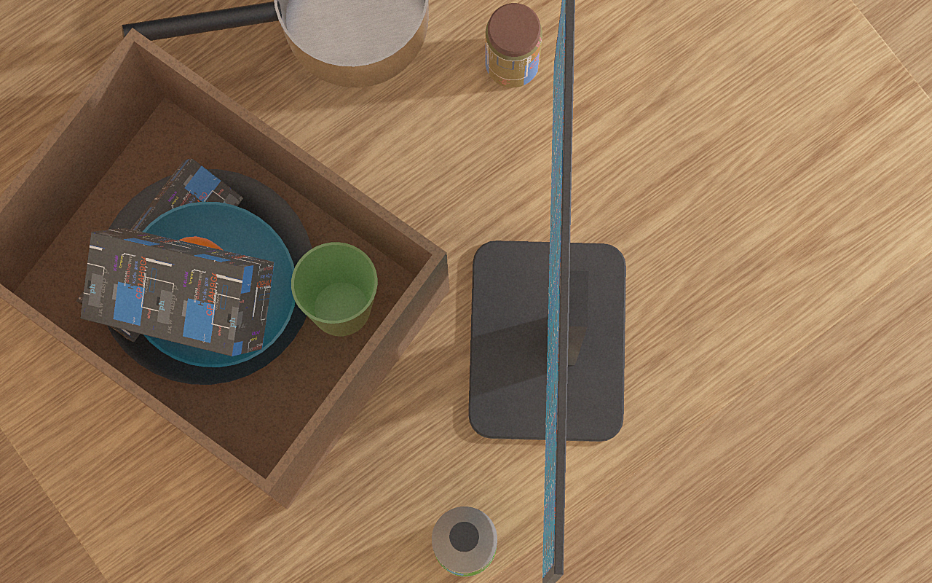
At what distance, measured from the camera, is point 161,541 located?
229.8 cm

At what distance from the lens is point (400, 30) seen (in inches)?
94.17

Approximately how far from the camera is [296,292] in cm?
222.2

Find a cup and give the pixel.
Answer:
(335, 287)

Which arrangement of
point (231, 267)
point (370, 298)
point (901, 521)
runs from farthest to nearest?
point (901, 521) → point (370, 298) → point (231, 267)

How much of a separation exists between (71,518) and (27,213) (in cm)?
34.2

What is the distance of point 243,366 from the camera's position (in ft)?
7.587

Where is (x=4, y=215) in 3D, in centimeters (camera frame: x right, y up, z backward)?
(-47.0, 7.8, -215.4)

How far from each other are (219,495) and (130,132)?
415mm

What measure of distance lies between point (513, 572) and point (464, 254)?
29.81 inches

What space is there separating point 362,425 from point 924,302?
41.62 inches

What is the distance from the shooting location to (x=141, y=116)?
2350 mm

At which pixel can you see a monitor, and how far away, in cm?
[524, 326], 232.7 cm

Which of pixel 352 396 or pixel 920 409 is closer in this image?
pixel 352 396

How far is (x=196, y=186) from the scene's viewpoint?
2262mm

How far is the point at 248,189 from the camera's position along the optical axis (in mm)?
2347

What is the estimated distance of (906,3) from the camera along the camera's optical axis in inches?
122.33

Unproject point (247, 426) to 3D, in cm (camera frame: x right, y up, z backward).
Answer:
(-24.0, -14.8, -231.6)
